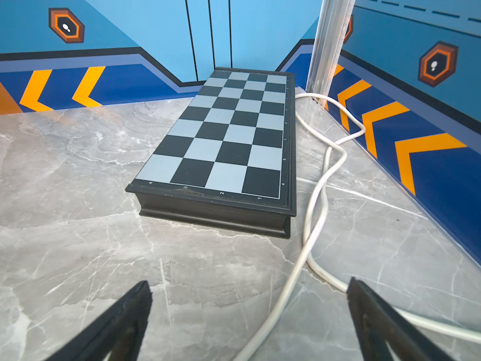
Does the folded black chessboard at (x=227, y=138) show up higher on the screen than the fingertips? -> yes
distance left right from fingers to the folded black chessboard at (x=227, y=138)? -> left: 1.2 in
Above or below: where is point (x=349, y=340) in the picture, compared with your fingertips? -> below
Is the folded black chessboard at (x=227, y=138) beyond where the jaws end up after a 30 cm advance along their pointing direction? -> no
